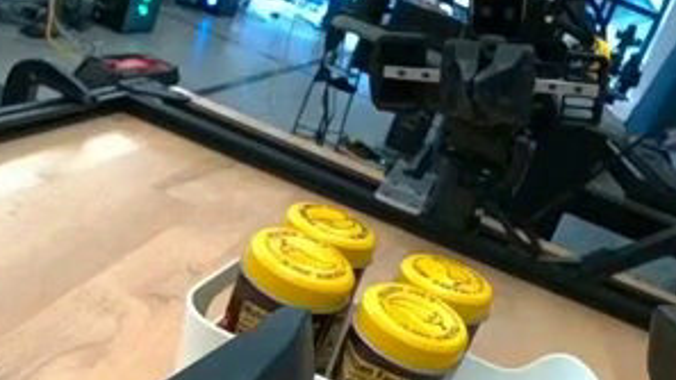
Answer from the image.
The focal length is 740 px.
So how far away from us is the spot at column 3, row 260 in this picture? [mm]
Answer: 454 mm
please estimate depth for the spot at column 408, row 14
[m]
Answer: 1.126 m
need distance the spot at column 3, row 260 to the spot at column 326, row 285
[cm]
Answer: 24.3 cm
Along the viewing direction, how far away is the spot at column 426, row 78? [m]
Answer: 0.607 m
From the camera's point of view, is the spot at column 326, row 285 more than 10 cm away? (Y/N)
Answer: Y
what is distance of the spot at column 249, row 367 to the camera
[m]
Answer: 0.084 m
